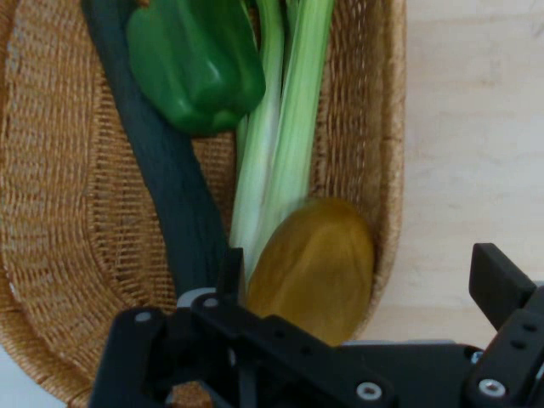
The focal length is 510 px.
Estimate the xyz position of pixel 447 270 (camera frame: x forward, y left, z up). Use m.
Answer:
(0.323, -0.109, -0.042)

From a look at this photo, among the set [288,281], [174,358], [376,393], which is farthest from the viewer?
[288,281]

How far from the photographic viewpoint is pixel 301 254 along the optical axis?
244mm

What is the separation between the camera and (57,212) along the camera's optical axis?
0.352 m

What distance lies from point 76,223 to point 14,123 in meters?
0.076

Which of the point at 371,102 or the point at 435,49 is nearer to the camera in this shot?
the point at 371,102

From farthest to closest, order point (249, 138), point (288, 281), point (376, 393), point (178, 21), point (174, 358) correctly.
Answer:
point (249, 138) → point (178, 21) → point (288, 281) → point (174, 358) → point (376, 393)

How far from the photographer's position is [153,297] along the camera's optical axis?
0.355 meters

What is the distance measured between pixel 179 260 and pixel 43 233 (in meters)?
0.111

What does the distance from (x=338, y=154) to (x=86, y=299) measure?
0.640 ft

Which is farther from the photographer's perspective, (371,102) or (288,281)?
(371,102)

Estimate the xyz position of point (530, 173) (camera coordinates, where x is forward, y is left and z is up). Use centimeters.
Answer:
(32.1, -16.0, 1.8)

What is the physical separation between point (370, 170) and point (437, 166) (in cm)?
5.2

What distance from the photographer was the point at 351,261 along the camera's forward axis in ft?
0.820

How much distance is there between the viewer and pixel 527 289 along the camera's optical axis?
0.146m

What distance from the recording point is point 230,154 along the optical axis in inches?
13.97

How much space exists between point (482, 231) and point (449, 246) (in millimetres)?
22

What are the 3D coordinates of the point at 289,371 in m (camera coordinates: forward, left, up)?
(0.104, -0.003, -0.034)

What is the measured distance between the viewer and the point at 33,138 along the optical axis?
347 mm

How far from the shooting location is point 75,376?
0.303 m

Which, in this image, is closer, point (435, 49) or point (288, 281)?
point (288, 281)

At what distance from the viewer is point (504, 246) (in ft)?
1.047

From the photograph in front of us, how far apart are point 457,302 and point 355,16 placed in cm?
19.1
